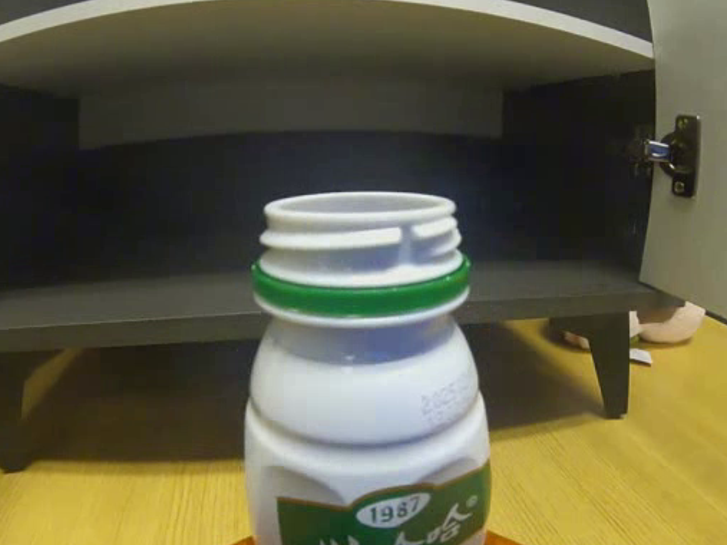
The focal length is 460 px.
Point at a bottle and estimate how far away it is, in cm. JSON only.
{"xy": [366, 429], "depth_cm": 7.1}
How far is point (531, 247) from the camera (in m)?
0.342
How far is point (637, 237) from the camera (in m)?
0.276
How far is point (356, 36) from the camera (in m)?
0.247
